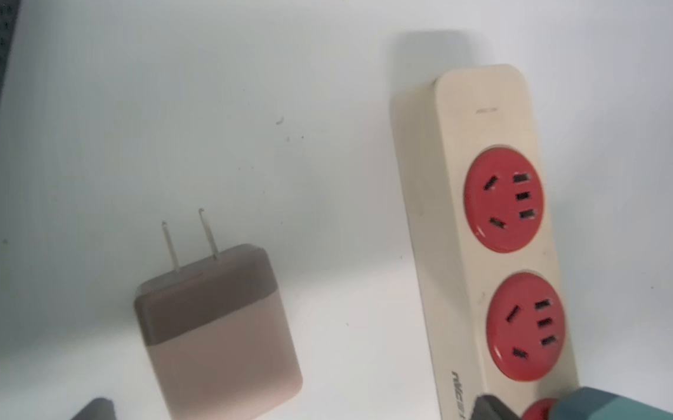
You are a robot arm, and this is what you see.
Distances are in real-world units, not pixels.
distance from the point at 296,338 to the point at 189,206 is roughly 61 millimetres
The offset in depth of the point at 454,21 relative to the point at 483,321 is 35 millimetres.
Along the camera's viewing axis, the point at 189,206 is 135 millimetres out.
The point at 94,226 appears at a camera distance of 122 millimetres.
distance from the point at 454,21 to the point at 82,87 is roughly 159 millimetres
